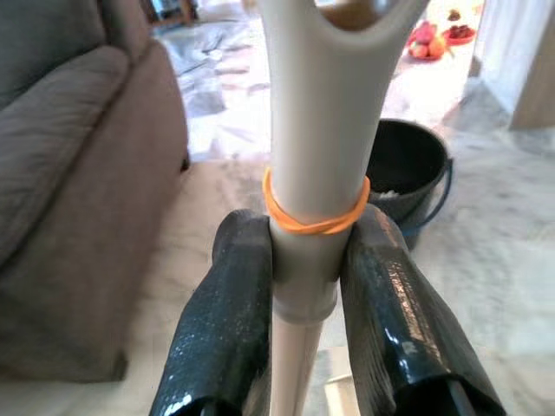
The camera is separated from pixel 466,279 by 85.9 cm.
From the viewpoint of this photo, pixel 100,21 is 89.2 cm away.
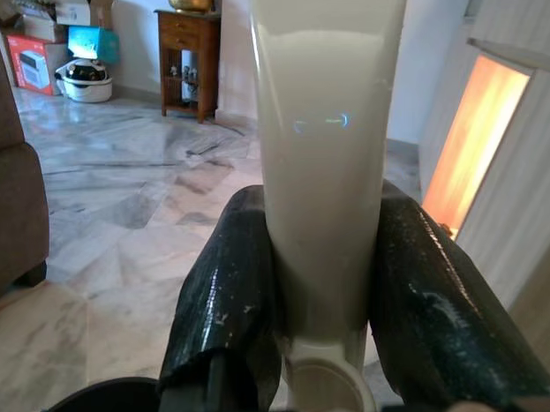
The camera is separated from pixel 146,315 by 104.2 cm.
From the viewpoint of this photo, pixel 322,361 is 6.9 cm away.
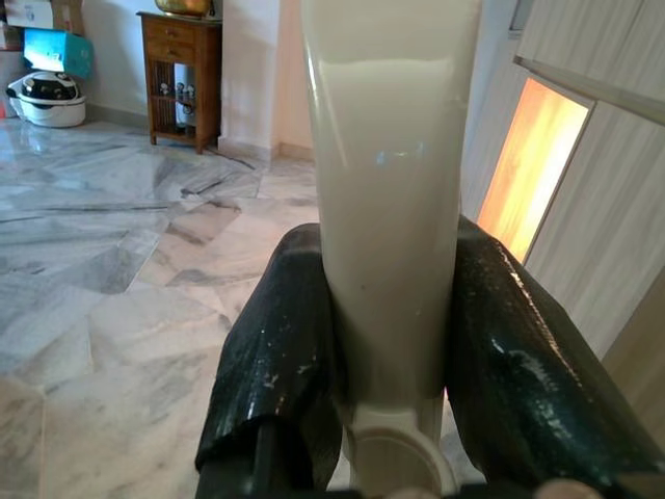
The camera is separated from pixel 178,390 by 100.4 cm.
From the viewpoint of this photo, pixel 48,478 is 81.2 cm away.
